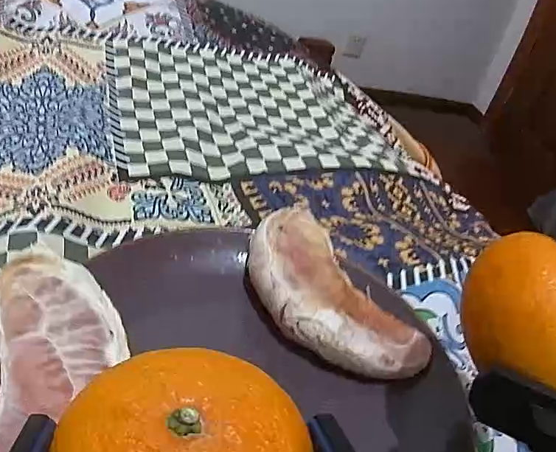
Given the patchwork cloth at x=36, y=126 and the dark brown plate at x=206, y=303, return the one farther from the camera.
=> The patchwork cloth.
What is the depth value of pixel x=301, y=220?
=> Approx. 23.1 centimeters.
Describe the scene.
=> A dark round plate holding pale citrus segments sits on a colourful patchwork-patterned cloth. Two whole orange fruits are in the foreground, close to dark gripper parts. A pale wall with an outlet and a dark floor are in the background.
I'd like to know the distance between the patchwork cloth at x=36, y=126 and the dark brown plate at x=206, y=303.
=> Approx. 20.1 centimeters.
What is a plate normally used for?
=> It is used for holding or serving food.
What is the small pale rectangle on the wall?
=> A wall outlet
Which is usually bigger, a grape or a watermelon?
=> A watermelon
